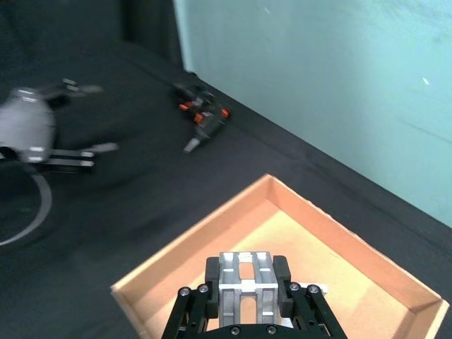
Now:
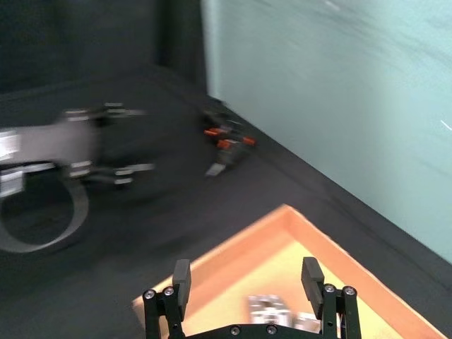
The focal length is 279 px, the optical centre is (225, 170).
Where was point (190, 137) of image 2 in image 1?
[163, 113]
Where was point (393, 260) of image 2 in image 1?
[378, 220]
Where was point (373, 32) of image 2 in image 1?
out of view
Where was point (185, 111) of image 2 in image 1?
[156, 87]
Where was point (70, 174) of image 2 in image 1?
[28, 159]
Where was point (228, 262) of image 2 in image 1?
[210, 238]
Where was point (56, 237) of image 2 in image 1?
[23, 230]
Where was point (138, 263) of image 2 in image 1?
[116, 248]
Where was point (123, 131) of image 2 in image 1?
[91, 112]
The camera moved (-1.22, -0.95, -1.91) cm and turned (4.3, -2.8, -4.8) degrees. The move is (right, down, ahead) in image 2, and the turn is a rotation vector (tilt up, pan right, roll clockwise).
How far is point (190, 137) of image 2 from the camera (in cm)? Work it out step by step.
In image 1: (163, 113)
Lens distortion: small
Without the rotation = (163, 113) rotated by (-4.3, 2.8, 4.8) degrees = (182, 131)
Parallax in x = 182 - 190 = -8 px, too small to triangulate
Estimated depth ≈ 50.3 cm
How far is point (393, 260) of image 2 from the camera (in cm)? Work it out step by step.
In image 1: (378, 220)
Lens distortion: small
Without the rotation = (378, 220) rotated by (-4.3, 2.8, 4.8) degrees = (393, 258)
Parallax in y = 258 - 260 = -2 px, too small to triangulate
Estimated depth ≈ 34.0 cm
